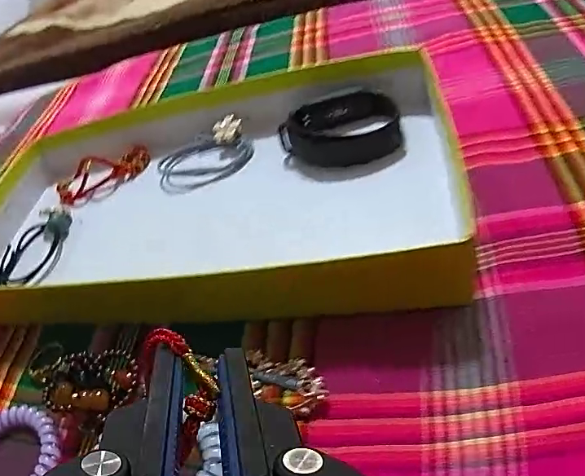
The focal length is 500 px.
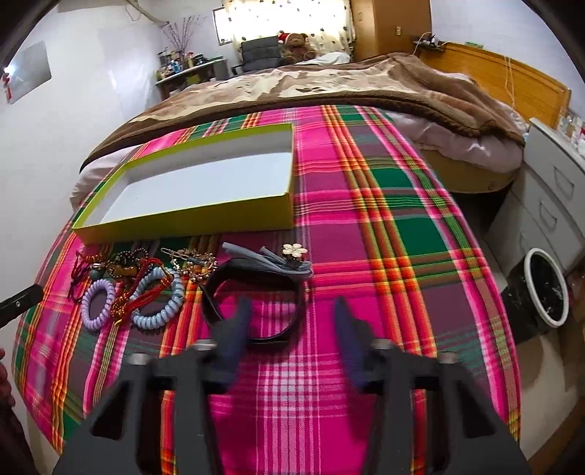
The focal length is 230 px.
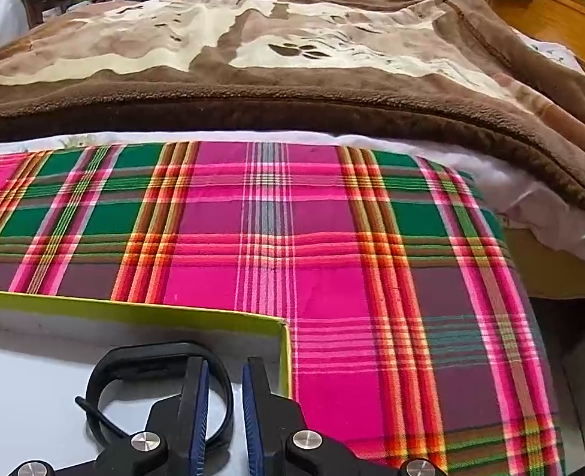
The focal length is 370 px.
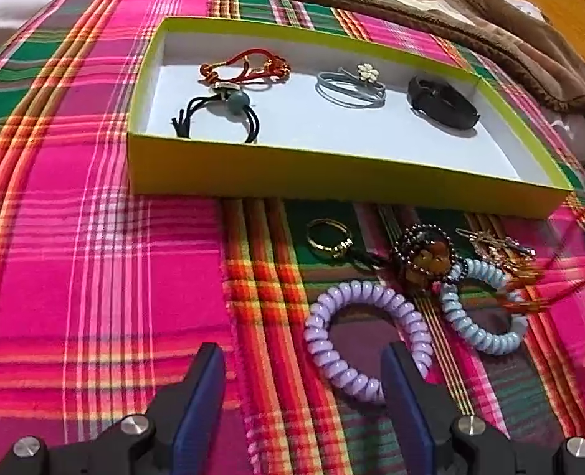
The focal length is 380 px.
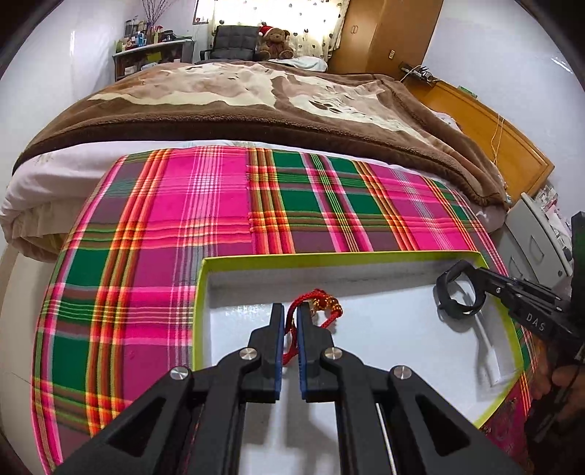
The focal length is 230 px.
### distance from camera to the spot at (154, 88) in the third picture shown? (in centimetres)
40cm.

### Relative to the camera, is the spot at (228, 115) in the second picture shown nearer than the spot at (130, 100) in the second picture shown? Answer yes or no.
Yes.

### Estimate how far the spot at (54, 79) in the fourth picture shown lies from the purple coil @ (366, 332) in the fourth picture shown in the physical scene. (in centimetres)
25cm.

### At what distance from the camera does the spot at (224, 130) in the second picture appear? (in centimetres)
35cm.

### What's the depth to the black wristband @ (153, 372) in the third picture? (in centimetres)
14cm.

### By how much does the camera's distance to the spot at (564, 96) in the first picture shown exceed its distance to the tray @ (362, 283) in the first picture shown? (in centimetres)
7cm.

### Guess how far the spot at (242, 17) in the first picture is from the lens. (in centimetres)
56cm.

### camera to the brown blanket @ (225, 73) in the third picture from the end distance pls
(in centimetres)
52cm.

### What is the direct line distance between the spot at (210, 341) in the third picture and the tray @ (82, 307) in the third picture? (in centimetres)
6cm.

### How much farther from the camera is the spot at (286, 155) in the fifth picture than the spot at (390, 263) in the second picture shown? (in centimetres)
12cm.

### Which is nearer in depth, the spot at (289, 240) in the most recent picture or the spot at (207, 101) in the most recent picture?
The spot at (289, 240) in the most recent picture.

